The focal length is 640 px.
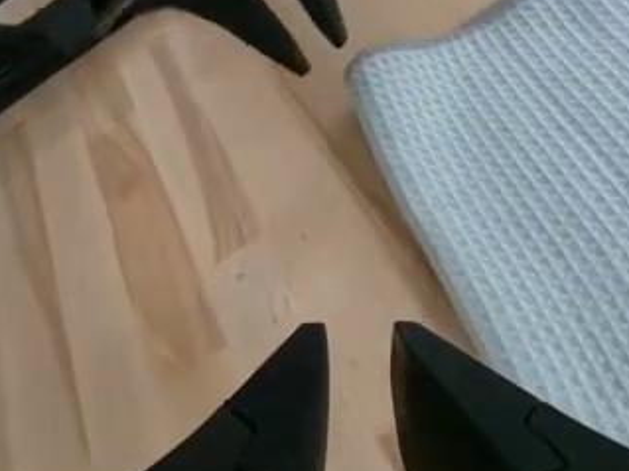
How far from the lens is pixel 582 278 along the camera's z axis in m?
0.261

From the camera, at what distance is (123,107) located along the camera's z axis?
463 millimetres

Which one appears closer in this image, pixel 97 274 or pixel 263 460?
pixel 263 460

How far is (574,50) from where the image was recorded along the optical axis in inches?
12.80

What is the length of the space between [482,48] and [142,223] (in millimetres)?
218

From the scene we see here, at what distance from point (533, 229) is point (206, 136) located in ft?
0.706

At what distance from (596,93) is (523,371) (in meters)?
0.142

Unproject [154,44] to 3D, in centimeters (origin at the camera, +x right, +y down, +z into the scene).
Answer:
(-12.1, -14.5, 49.0)

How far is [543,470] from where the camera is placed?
6.0cm

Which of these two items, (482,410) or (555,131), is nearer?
(482,410)

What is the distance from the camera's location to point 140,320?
346 millimetres

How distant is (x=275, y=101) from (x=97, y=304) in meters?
0.160

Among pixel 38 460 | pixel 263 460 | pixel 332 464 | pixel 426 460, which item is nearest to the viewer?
pixel 263 460

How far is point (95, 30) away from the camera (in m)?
0.294

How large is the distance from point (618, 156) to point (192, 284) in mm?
217

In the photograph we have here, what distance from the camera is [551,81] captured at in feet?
1.055

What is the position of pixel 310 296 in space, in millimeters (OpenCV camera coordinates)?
(-2, 29, 310)

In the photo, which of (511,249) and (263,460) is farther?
(511,249)

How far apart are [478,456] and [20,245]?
1.363 feet

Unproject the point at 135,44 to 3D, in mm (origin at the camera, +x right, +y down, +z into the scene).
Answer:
(-139, -148, 502)

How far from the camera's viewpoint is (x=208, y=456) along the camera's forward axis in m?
0.062

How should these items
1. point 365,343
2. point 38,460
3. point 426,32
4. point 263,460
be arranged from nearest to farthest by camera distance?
point 263,460, point 365,343, point 38,460, point 426,32

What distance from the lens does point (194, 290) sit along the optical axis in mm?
342
